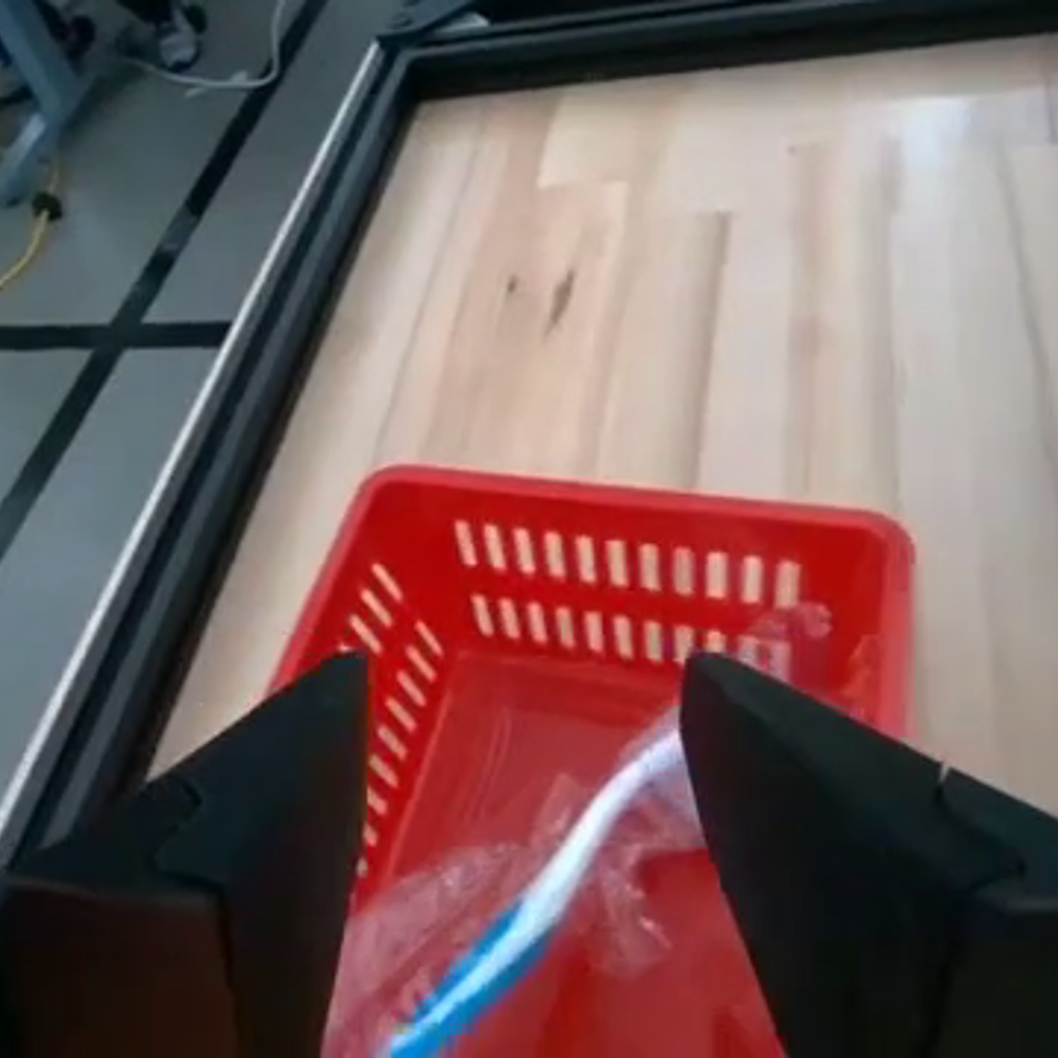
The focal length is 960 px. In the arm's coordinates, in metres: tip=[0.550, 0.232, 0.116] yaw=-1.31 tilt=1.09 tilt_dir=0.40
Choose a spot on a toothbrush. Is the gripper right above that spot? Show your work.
Toothbrush: at (512, 941)
Spot straight below the gripper: (624, 944)
Error right in the picture ≈ -0.017 m
Error up in the picture ≈ -0.005 m
Picture right, in the arm's axes = (cos(yaw), sin(yaw)) = (cos(-1.31), sin(-1.31)) = (0.258, -0.966)
Picture up, in the arm's axes = (-sin(yaw), cos(yaw)) = (0.966, 0.258)
Move = error right × picture right + error up × picture up = -0.017 × (0.258, -0.966) + (-0.005) × (0.966, 0.258) = (-0.009, 0.015) m
Target = tip + move = (0.550, 0.232) + (-0.009, 0.015) = (0.541, 0.247) m
Distance to move = √((-0.009)² + 0.015²) = 0.017 m
Lined up (within 0.02 m)? 0.017 < 0.02, so yes
